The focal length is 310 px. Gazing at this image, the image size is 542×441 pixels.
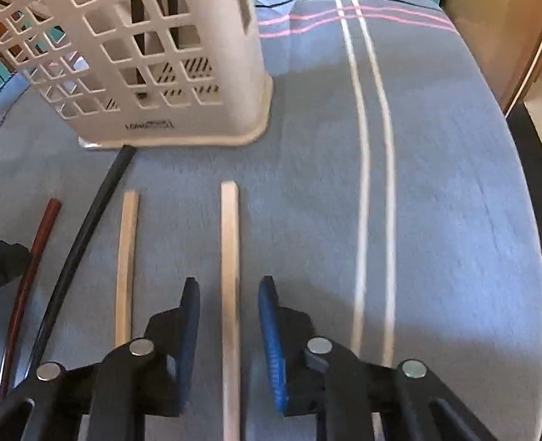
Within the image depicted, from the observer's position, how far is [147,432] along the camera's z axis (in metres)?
0.109

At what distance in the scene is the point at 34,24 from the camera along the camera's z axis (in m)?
0.093

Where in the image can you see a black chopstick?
[88,234]

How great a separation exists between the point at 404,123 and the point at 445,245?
2.76 inches

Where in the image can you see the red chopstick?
[40,239]

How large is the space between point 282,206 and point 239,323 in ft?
0.190

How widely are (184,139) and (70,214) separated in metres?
0.085

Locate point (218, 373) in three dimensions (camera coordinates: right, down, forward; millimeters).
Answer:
(-20, 65, 120)

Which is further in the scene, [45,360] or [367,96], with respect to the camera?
[367,96]

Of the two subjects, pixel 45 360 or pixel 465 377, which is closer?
pixel 465 377

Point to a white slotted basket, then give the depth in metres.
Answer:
(145, 45), 0.116 metres

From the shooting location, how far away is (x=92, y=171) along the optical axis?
6.93 inches

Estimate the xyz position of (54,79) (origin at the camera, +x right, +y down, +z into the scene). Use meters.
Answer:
(-0.118, -0.078, 0.130)

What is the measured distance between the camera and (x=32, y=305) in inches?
5.45

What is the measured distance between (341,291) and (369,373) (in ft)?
0.192

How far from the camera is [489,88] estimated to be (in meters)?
0.157

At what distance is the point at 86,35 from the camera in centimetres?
10.5

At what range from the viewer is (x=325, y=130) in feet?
0.539

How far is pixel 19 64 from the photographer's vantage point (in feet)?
0.378

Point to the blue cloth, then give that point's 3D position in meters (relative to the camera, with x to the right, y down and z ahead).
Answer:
[440, 183], at (0.086, -0.017, 0.140)

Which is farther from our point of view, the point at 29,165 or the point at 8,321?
the point at 29,165
